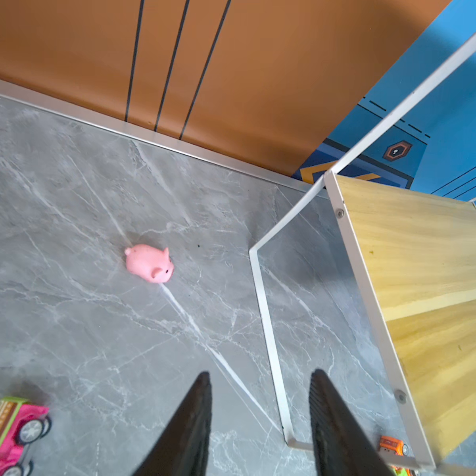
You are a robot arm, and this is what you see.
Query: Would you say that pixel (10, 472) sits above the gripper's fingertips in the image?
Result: No.
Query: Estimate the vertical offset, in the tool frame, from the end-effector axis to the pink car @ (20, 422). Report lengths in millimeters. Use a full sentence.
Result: For the arm to point straight at the pink car @ (20, 422), its up/down shift in the gripper's own frame is 93 mm down.
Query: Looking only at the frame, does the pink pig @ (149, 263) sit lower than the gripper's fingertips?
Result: No.
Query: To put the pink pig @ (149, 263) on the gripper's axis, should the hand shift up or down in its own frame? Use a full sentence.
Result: In the tool frame, pointing straight at the pink pig @ (149, 263) requires the gripper to move down.
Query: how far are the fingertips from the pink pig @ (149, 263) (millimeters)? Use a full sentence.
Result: The distance from the fingertips to the pink pig @ (149, 263) is 197 mm.
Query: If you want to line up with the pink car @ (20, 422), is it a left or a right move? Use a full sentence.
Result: Aligning the TCP with the pink car @ (20, 422) requires a shift to the left.
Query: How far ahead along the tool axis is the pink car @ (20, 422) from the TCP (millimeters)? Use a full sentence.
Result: Projected onto the approach axis, the distance from the fingertips to the pink car @ (20, 422) comes to 44 mm.
